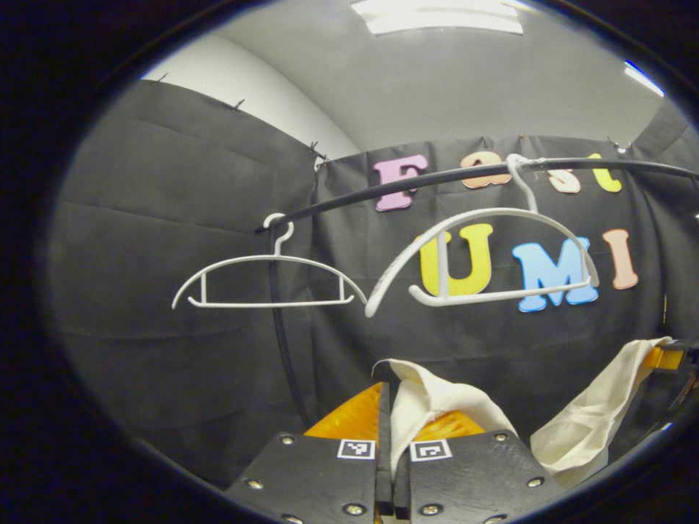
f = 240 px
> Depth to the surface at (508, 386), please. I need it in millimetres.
~561 millimeters
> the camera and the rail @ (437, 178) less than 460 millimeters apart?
yes
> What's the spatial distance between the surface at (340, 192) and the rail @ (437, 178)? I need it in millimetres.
~1022 millimeters
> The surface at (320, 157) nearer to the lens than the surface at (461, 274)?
no
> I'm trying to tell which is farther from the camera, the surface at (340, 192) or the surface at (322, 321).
the surface at (340, 192)
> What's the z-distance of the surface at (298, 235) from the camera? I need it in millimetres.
~1131 millimeters
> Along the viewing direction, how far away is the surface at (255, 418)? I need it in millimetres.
~670 millimeters
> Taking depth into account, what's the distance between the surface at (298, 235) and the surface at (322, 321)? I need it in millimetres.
~481 millimeters
